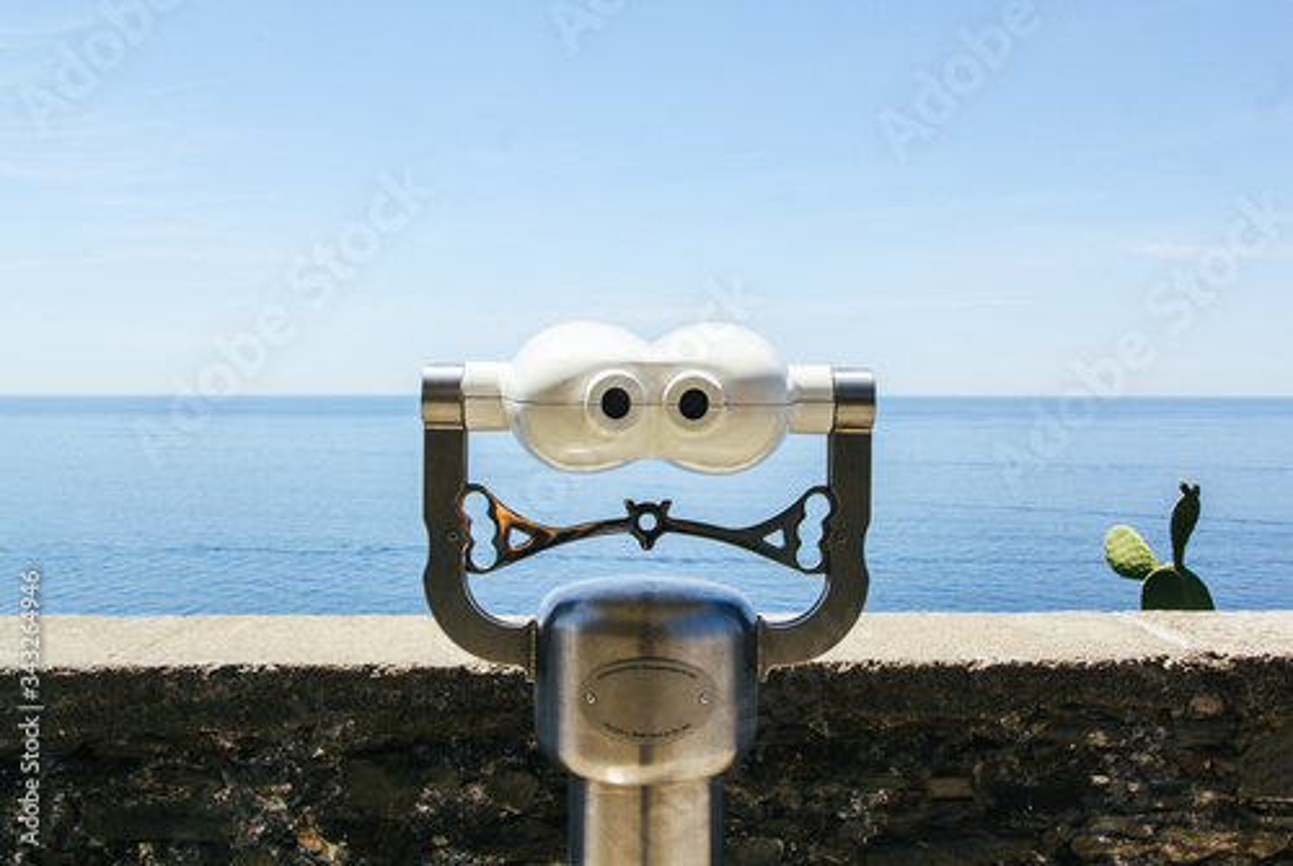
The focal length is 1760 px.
Prompt: How much distance separates the camera from the binocular mount arm?
Options: 2.65 m | 4.40 m | 7.32 m | 1.59 m
Response: 1.59 m

Prompt: The binocular mount arm, length end to end?
Options: 0.39 m | 0.26 m | 0.58 m
Response: 0.39 m

Prompt: I'd like the distance from the camera to the white binocular housing.
Options: 0.51 m | 0.87 m | 1.48 m | 2.54 m
Response: 1.48 m

